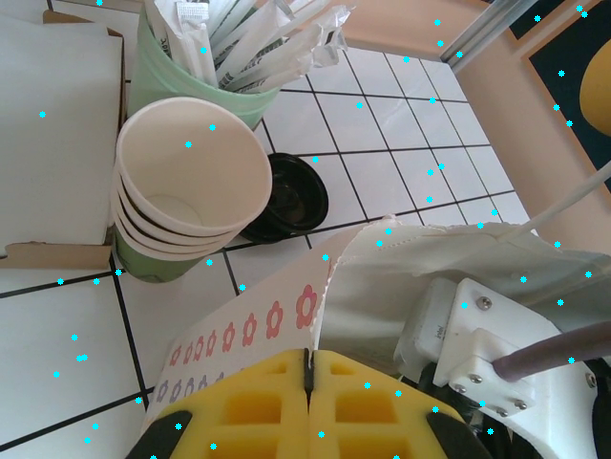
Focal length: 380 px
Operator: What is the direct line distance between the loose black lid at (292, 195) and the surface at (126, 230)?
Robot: 21.1 cm.
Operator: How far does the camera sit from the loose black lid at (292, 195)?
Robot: 41.2 cm.
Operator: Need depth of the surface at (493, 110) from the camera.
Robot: 77.6 cm.
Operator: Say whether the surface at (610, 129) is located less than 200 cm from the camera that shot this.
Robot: Yep.
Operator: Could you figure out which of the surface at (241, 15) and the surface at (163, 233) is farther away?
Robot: The surface at (241, 15).
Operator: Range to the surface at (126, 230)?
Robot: 22.7 cm.
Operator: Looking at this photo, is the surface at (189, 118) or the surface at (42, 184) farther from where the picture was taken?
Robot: The surface at (42, 184).
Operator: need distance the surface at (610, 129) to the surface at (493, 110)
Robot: 20.5 cm.
